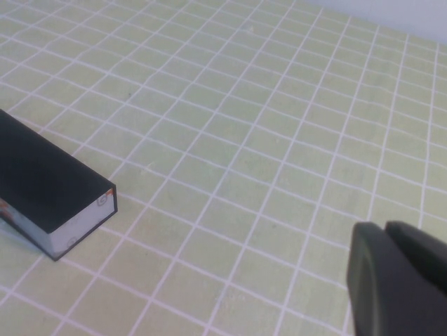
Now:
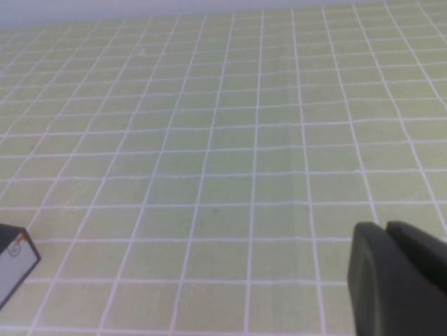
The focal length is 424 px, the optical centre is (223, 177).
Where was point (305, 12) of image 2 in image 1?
[419, 44]
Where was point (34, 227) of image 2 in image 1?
[117, 178]
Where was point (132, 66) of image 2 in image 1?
[237, 42]
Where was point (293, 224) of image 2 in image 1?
[339, 269]
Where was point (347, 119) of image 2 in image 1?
[421, 182]
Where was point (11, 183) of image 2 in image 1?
[104, 126]
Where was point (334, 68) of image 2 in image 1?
[427, 120]
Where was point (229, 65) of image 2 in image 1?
[328, 76]
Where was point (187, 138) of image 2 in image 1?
[267, 142]
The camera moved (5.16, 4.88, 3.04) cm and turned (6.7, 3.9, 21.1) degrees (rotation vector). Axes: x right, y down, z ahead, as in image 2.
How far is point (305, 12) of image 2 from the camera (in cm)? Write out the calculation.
Match in image 1: (419, 44)
Lens distortion: small
Without the rotation = (419, 44) rotated by (-6.7, -3.9, -21.1) degrees = (331, 46)
Shift in y = 46 - 12 = 34 px
Pixels from centre = 46 - 177 = -131 px
Depth = (focal length * move down - pixels from centre * move ahead) / shift = (424 * 4.88 - (-131) * 3.04) / 34 = (2069.12 - (-398.24)) / 34 = 2467.36 / 34 = 72.6 cm
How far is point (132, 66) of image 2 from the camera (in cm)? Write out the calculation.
Match in image 1: (237, 42)
Lens distortion: small
Without the rotation = (237, 42) rotated by (-6.7, -3.9, -21.1) degrees = (169, 102)
Shift in x = 169 - 132 = 37 px
Pixels from centre = 169 - 223 = -54 px
Depth = (focal length * move right - pixels from centre * move ahead) / shift = (424 * 5.16 - (-54) * 3.04) / 37 = (2187.84 - (-164.16)) / 37 = 2352 / 37 = 63.6 cm
